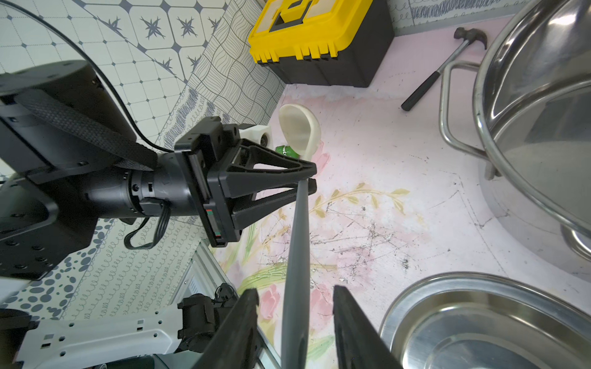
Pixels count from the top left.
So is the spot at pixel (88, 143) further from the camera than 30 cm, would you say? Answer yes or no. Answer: no
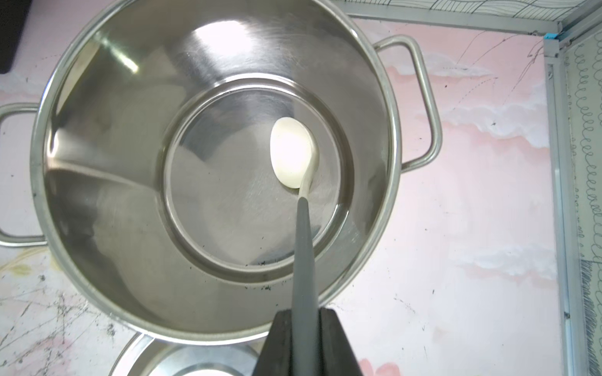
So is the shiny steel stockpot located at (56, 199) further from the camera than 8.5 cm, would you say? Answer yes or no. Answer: yes
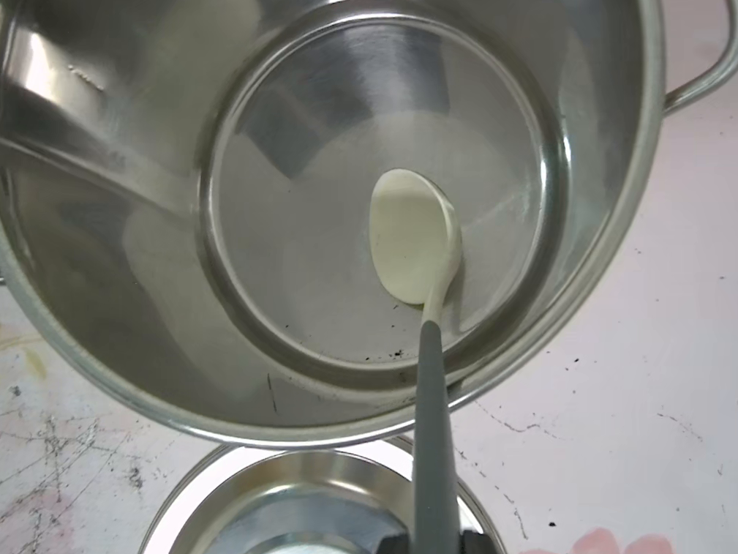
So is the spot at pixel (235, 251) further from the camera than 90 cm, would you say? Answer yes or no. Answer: no
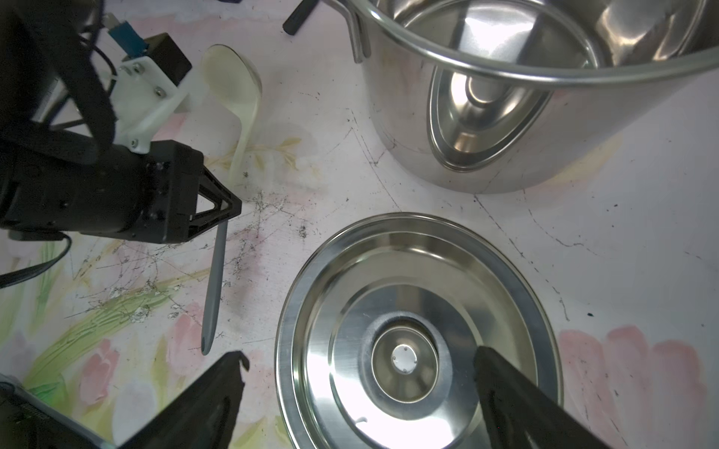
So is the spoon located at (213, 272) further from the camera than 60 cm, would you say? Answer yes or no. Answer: no
